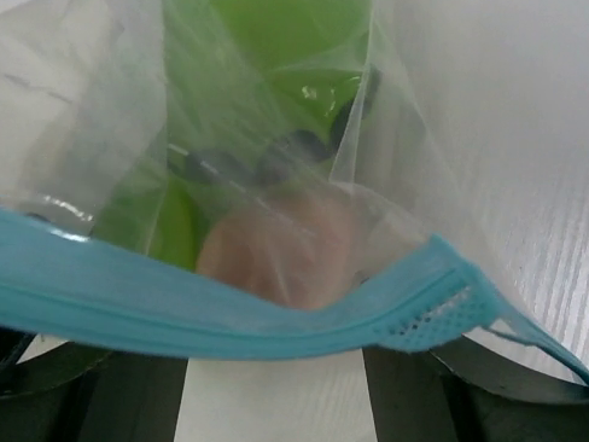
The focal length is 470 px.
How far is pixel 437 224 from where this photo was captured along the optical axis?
0.576 feet

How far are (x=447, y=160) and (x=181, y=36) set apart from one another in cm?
11.9

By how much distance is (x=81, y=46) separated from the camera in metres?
0.22

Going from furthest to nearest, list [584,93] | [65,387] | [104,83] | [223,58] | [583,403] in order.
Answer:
[104,83] > [223,58] > [584,93] > [65,387] > [583,403]

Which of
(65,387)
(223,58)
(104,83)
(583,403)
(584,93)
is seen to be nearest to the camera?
(583,403)

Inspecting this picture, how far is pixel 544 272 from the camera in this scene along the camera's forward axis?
166mm

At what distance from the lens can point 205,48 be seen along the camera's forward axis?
0.19 metres

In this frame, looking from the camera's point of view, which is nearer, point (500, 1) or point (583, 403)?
point (583, 403)

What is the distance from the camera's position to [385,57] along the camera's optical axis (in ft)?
0.58

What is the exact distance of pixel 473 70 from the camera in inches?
6.71

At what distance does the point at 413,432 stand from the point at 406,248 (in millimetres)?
93

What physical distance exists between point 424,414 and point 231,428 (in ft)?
0.46

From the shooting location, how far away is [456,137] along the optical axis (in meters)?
0.17

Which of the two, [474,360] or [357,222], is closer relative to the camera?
[474,360]

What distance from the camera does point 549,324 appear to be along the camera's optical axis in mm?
166

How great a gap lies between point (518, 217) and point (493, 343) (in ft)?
0.15

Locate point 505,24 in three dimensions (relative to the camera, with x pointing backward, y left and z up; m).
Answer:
(-0.167, -0.074, 0.069)

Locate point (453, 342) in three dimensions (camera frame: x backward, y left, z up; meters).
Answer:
(-0.093, -0.031, -0.024)

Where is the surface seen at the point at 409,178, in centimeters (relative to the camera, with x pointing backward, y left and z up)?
(-17.8, -4.3, 1.6)

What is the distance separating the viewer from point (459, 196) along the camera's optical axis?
0.569ft

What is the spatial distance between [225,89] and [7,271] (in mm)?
130

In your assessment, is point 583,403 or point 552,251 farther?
point 552,251

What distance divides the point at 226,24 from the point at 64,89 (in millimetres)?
92
